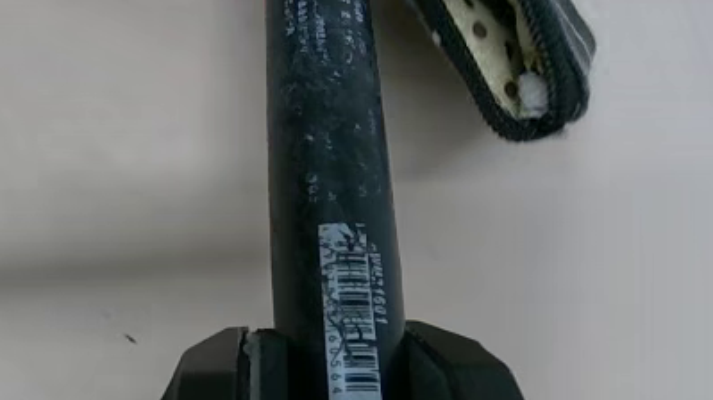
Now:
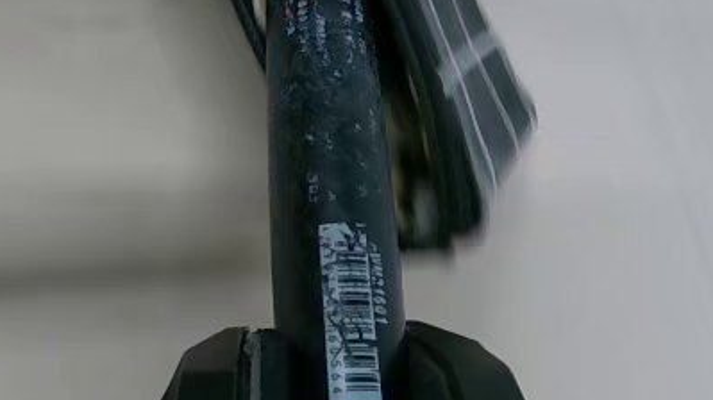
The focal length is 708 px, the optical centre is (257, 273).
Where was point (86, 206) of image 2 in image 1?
[169, 148]
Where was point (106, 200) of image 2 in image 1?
[186, 143]
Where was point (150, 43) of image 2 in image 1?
out of view
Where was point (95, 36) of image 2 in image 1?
out of view
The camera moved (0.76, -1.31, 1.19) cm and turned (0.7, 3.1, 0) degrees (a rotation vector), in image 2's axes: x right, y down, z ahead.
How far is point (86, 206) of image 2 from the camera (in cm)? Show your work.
In image 1: (169, 148)
Lens distortion: small
Without the rotation = (169, 148) rotated by (-0.7, -3.1, 0) degrees = (130, 156)
Parallax in y = 156 − 206 = -50 px
Pixels from centre = 156 − 273 = -117 px
Depth = (focal length × move down − pixels from centre × move ahead) ÷ parallax = (708 × (-1.31) − (-117) × 1.19) ÷ (-50) = (-927.48 − (-139.23)) ÷ (-50) = -788.25 ÷ (-50) = 15.8 cm
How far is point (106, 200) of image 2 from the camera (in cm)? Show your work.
In image 1: (186, 143)
Lens distortion: small
Without the rotation = (186, 143) rotated by (-0.7, -3.1, 0) degrees = (147, 151)
Parallax in y = 151 − 200 = -49 px
Pixels from centre = 151 − 273 = -122 px
Depth = (focal length × move down − pixels from centre × move ahead) ÷ parallax = (708 × (-1.31) − (-122) × 1.19) ÷ (-49) = (-927.48 − (-145.18)) ÷ (-49) = -782.3 ÷ (-49) = 16.0 cm
